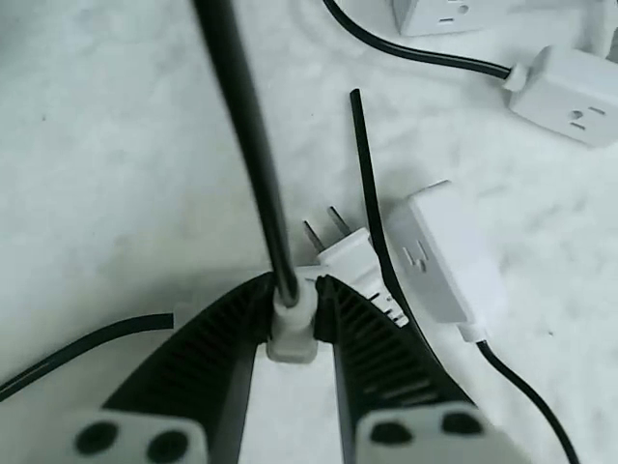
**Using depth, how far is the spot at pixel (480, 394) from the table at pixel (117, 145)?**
Approx. 17.1 centimetres

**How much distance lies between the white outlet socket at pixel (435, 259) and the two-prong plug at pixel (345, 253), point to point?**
Approx. 3.3 centimetres

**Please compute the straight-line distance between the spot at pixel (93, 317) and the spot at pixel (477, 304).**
Approx. 13.5 centimetres

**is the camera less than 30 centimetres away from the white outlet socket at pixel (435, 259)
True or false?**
True

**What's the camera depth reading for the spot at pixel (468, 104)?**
Approx. 19.6 centimetres

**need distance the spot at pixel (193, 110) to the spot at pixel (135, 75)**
Approx. 2.9 centimetres

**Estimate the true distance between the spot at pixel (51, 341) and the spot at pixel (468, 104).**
Approx. 19.3 centimetres

